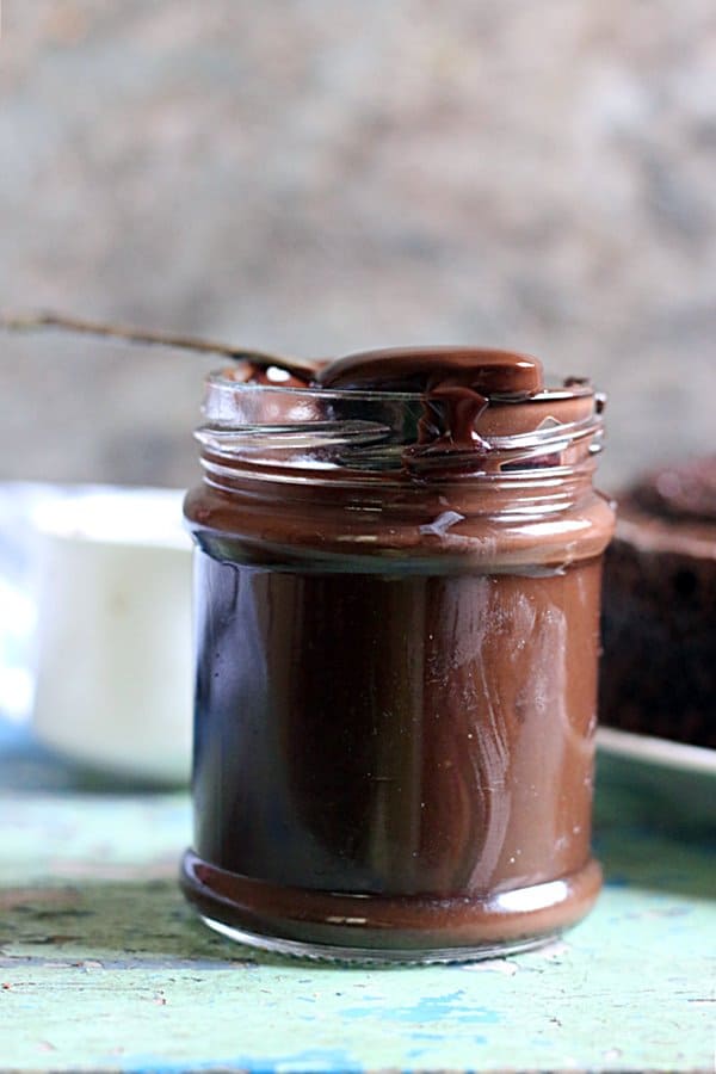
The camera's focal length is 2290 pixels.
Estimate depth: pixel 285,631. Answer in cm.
39.6
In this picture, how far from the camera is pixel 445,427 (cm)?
38.6
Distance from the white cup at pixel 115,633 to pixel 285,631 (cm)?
11.5
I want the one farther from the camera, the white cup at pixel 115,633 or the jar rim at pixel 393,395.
white cup
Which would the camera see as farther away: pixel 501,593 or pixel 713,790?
pixel 713,790
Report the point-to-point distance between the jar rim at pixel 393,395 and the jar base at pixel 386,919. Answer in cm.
9.0
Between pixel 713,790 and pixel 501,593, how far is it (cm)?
8.7
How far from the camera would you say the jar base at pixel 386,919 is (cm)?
39.4
